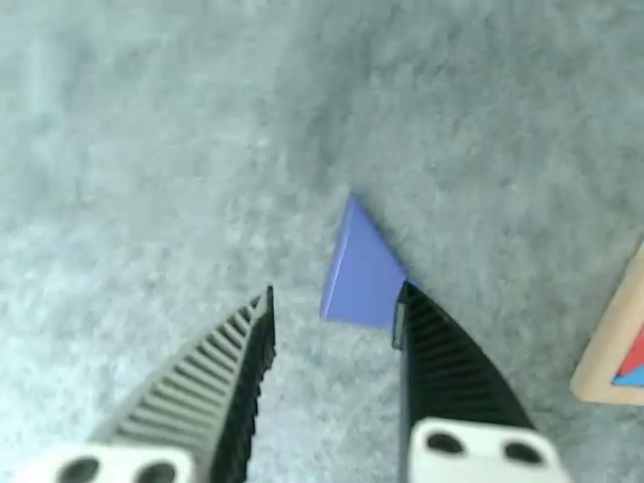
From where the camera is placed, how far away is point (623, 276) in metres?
0.161

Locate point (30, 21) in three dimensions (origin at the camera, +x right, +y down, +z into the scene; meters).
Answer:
(-0.082, -0.065, 0.132)

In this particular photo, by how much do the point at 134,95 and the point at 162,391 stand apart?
9.4 centimetres

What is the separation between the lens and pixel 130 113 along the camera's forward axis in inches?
5.64

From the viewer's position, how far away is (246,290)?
17.1cm

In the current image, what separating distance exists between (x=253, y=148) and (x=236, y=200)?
0.064 feet

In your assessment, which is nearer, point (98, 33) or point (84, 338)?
point (98, 33)

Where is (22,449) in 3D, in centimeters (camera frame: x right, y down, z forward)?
(-14.4, 10.1, 22.5)

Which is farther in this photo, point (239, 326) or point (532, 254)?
point (532, 254)

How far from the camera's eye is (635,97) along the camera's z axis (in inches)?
5.08

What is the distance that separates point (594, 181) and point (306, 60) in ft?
0.320

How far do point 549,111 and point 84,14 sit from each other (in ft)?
0.449

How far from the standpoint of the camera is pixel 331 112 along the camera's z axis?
5.40 inches

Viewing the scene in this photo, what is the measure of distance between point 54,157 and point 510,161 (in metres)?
0.148

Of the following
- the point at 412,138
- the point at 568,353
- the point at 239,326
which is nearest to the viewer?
the point at 239,326

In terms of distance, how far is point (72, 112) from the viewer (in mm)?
144

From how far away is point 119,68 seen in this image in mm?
137

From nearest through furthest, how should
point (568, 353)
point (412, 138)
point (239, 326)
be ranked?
point (239, 326), point (412, 138), point (568, 353)

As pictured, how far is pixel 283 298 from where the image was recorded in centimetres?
17.1

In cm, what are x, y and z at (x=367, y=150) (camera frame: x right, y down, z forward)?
(1.7, -2.9, 14.2)

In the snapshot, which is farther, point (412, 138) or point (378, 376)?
point (378, 376)

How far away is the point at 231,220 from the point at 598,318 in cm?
14.1

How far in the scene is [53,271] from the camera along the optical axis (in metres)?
0.173
